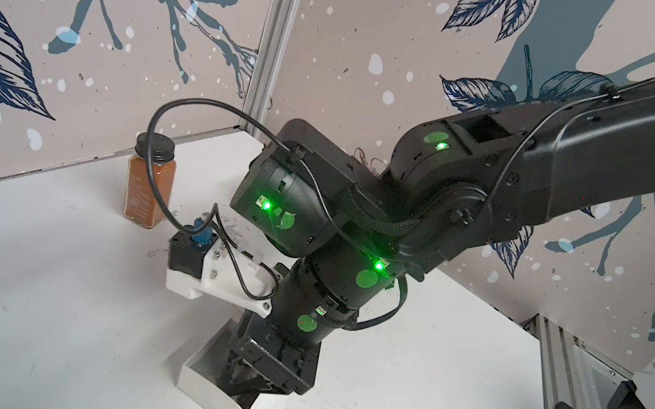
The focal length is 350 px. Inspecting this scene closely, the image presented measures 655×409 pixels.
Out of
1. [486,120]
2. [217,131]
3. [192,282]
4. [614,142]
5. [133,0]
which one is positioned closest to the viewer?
[614,142]

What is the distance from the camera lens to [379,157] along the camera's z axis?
75.8cm

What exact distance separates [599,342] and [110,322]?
2.677 ft

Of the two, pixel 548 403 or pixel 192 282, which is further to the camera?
pixel 548 403

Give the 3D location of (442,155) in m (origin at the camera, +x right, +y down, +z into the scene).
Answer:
(0.065, -0.026, 0.212)

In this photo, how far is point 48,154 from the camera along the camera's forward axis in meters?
0.478

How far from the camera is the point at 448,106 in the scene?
672 mm

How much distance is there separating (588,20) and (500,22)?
0.114 metres

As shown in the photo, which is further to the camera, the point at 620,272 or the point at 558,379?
the point at 620,272

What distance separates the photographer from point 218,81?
0.723 meters

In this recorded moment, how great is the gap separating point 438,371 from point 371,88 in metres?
0.498

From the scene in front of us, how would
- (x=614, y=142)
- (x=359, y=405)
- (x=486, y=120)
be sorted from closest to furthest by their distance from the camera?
(x=614, y=142), (x=486, y=120), (x=359, y=405)

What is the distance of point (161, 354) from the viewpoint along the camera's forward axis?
0.322 metres

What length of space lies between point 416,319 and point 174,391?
1.179 feet

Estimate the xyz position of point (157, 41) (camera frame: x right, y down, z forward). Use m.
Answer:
(-0.268, -0.237, 0.562)

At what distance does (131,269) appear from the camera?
38.4 cm

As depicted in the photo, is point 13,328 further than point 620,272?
No

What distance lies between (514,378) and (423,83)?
485 millimetres

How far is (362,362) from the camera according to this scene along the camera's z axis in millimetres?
422

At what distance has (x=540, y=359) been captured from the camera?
0.589 m

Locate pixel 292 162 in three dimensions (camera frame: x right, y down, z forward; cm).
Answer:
(-2.1, -2.2, 21.2)

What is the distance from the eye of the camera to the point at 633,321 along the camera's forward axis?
64.6 centimetres
